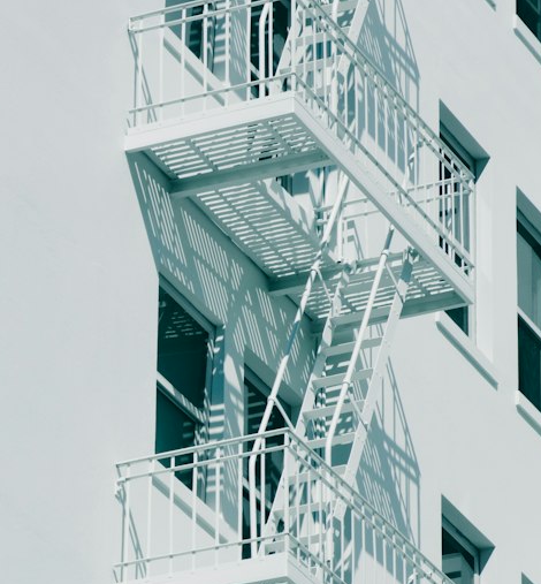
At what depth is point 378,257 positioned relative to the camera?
2691 centimetres

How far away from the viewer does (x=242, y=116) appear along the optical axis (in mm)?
24235

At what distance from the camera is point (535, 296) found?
33.0m

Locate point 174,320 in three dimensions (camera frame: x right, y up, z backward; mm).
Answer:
(-829, -248, -25196)

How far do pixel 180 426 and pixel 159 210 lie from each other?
6.08ft

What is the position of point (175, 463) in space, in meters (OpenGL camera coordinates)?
(-0.80, -1.45, -24.60)

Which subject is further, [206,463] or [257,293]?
[257,293]

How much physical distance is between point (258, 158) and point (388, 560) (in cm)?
461

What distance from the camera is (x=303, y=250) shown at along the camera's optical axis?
26.4m

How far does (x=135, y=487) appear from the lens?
23348 mm

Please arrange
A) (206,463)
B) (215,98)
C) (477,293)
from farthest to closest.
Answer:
1. (477,293)
2. (215,98)
3. (206,463)

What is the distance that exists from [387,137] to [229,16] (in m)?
3.14

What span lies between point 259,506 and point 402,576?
2264 mm

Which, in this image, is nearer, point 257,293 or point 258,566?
point 258,566

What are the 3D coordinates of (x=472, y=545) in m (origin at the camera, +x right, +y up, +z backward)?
(2.07, -2.59, -29.86)

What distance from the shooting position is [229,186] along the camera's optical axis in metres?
25.3

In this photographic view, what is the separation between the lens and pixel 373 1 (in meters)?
29.9

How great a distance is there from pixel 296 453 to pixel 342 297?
4.14m

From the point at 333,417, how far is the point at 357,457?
458mm

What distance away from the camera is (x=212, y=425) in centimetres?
2515

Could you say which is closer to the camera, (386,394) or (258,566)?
(258,566)

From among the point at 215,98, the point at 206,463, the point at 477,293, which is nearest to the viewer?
the point at 206,463

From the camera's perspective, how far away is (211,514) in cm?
2460
